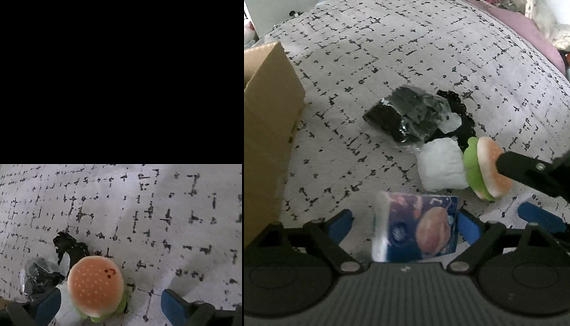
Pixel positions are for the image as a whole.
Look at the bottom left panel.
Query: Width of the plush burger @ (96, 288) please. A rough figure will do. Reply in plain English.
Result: 5cm or so.
